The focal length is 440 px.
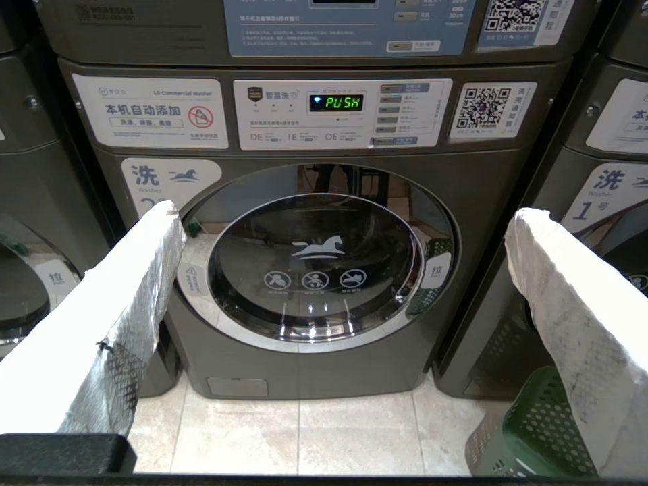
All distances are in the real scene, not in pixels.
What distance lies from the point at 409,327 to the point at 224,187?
0.547 metres

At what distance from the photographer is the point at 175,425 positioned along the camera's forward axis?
118.5cm

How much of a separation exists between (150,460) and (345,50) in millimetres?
1092

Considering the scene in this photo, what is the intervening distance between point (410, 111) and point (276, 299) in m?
0.476

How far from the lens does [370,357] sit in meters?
1.094

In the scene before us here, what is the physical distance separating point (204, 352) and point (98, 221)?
1.390 ft

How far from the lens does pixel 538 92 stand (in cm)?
60.5

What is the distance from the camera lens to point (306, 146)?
622mm

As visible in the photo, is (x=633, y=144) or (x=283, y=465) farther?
(x=283, y=465)

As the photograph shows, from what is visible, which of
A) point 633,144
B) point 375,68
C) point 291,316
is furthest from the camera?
point 291,316

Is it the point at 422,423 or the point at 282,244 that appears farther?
the point at 422,423

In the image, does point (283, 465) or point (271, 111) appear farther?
point (283, 465)

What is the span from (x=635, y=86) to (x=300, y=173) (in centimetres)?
45.1

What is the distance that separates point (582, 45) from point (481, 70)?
0.471 feet

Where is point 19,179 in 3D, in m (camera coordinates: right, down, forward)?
(-0.457, -0.095, 0.651)

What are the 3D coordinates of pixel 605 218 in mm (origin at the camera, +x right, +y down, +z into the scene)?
(462, -40, 747)

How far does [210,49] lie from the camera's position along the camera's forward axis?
1.687ft

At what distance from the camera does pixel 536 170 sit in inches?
29.11

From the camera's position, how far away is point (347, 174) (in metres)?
0.674

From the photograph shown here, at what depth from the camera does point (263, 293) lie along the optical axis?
0.896 meters

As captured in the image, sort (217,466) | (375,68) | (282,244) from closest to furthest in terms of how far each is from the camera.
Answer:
(375,68) < (282,244) < (217,466)

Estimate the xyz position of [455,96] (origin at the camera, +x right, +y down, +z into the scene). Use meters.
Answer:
(0.172, -0.191, 0.592)

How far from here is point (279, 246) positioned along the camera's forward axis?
0.800 m
